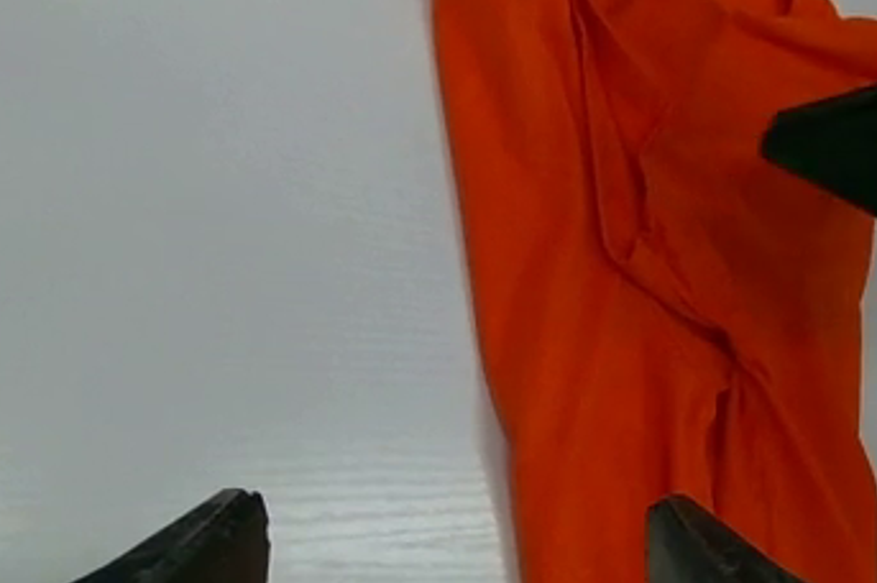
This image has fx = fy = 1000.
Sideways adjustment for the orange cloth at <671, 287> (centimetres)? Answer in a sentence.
Laterally, the orange cloth at <671, 287> lies away from the gripper tips by 7.9 cm to the right.
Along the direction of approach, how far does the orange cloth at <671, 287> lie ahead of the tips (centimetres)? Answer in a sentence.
The approach depth from the fingertips to the orange cloth at <671, 287> is about 22.0 cm.
